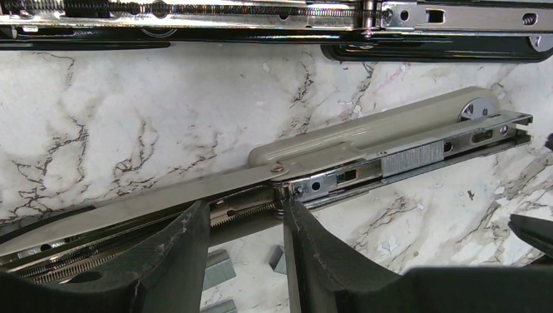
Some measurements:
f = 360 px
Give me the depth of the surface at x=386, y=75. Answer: approximately 18.9 centimeters
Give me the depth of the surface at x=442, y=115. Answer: approximately 19.8 centimeters
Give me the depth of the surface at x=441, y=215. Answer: approximately 23.6 centimeters
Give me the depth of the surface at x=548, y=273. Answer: approximately 3.5 centimeters
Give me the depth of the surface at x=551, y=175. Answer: approximately 26.5 centimeters
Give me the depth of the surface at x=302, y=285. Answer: approximately 9.1 centimeters
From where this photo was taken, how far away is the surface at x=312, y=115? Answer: approximately 18.0 centimeters
